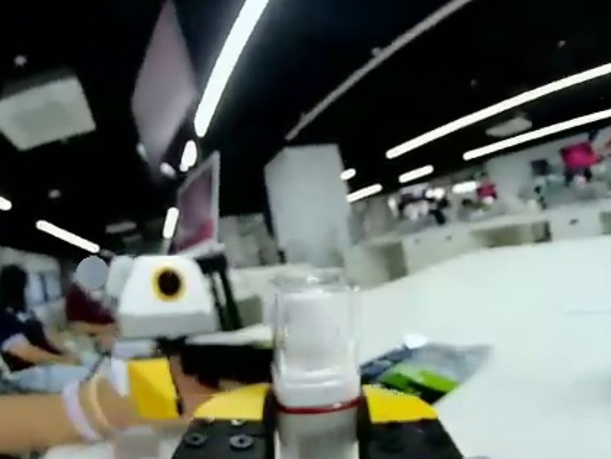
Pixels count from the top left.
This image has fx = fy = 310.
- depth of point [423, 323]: 39.7 centimetres.
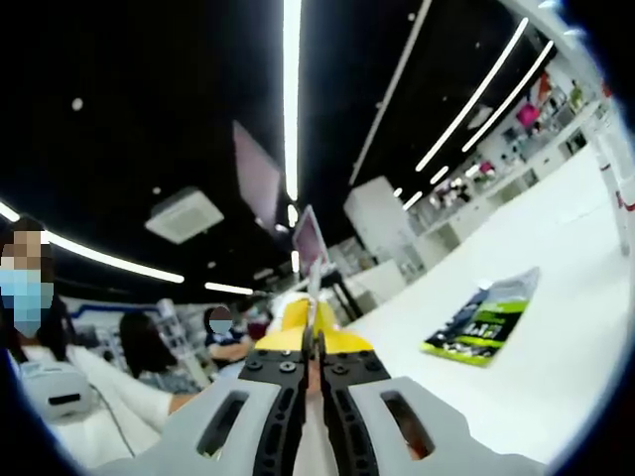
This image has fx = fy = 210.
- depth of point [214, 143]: 197.0 centimetres.
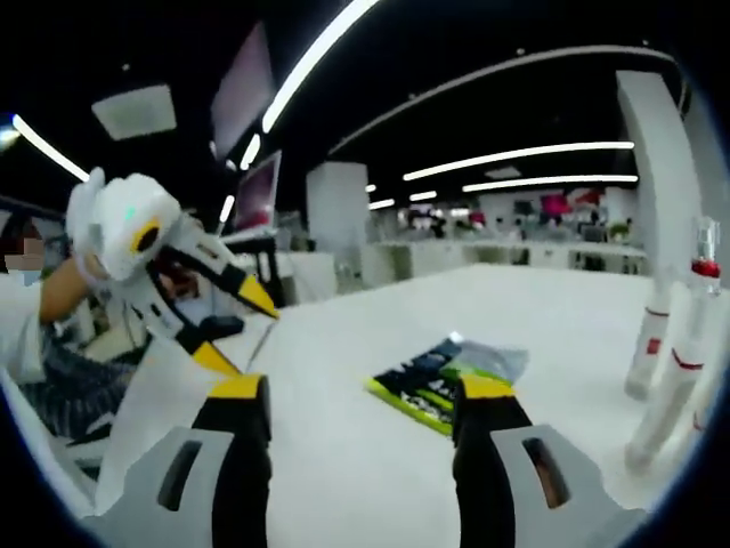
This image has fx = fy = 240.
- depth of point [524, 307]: 34.9 centimetres.
